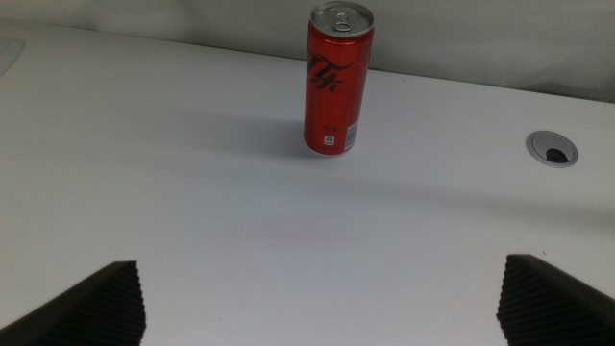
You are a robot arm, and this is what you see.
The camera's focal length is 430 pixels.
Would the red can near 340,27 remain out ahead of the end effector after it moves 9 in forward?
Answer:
yes
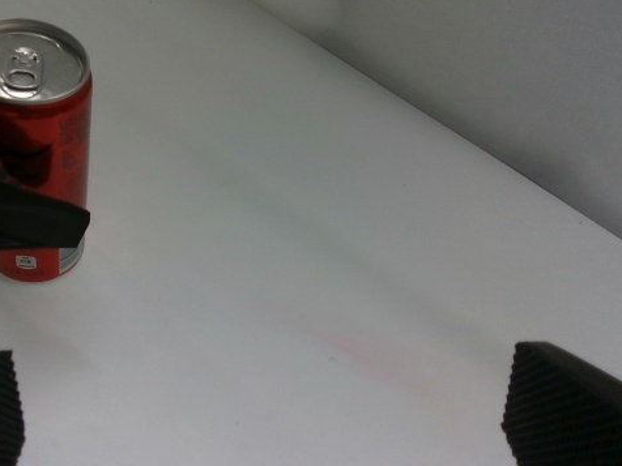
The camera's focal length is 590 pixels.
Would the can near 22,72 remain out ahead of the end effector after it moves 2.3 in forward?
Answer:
yes
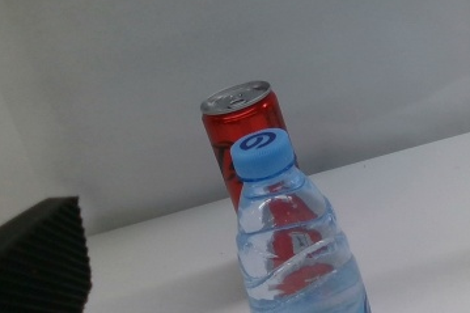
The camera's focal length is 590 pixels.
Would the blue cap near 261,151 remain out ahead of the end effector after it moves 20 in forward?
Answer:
no
